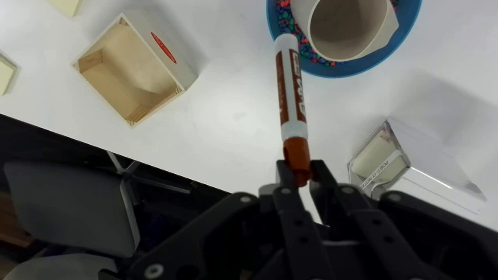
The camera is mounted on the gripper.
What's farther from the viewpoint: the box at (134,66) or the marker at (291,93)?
box
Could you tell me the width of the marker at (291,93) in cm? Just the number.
1.6
